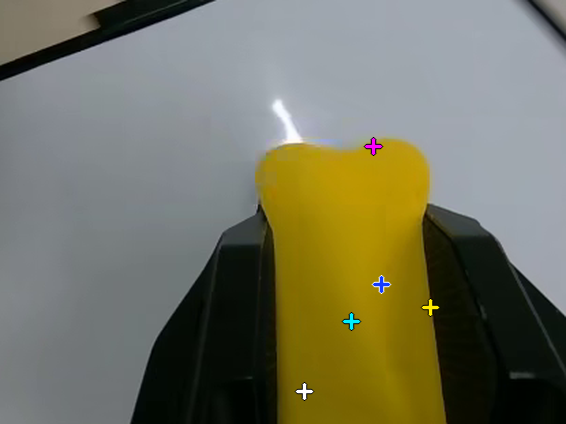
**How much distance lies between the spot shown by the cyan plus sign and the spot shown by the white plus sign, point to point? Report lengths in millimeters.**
13 mm

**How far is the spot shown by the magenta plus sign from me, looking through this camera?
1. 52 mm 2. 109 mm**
2

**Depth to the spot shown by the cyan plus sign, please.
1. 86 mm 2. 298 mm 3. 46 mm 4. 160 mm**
1

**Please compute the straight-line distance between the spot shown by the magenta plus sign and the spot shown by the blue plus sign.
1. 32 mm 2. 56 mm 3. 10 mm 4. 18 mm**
1

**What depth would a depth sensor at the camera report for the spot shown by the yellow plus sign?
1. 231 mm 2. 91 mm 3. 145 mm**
2

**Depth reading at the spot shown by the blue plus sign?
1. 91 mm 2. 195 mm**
1

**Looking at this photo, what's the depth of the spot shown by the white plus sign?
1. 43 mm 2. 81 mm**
2

